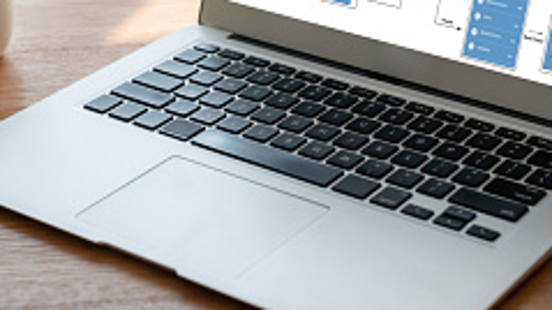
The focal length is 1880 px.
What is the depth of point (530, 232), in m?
0.884
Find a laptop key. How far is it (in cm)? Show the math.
Position in the image: (269, 158)
Edge pixels: (197, 135), (336, 179)
Size in pixels = sqrt((336 - 197)**2 + (179 - 135)**2) = 146 px
Actual size ~ 7.4 cm
Depth = focal length * actual size / size in pixels = 1880 * 7.4 / 146 = 95.3 cm
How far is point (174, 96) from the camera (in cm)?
102.5
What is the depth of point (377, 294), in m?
0.846
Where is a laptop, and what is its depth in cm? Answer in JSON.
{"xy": [393, 21], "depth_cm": 103.4}
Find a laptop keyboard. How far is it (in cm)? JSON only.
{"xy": [345, 139], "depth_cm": 96.6}
